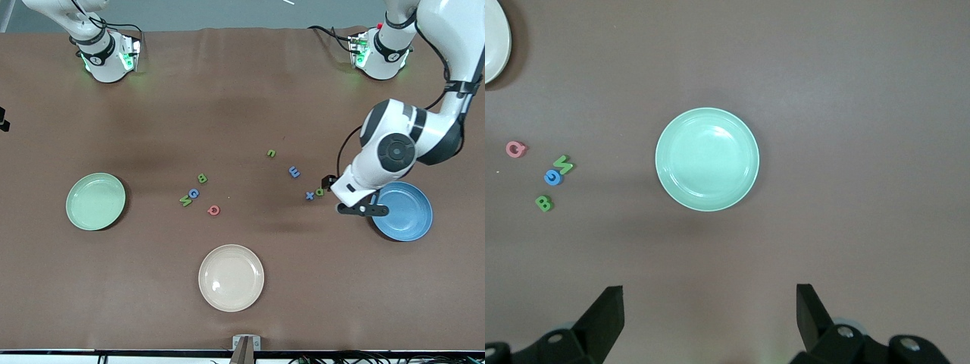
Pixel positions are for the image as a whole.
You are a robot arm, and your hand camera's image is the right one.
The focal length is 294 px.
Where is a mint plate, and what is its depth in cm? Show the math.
Location: (706, 159)
Edge pixels: (670, 122), (744, 197)
Span in pixels = sqrt((744 - 670)^2 + (197 - 122)^2) = 105 px
True span ≈ 20.0 cm
Distance from the camera = focal length * true span / span in pixels = 294 * 20.0 / 105 = 56.0 cm
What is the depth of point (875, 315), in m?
0.630
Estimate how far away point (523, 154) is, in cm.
59.2
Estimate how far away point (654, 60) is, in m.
0.555
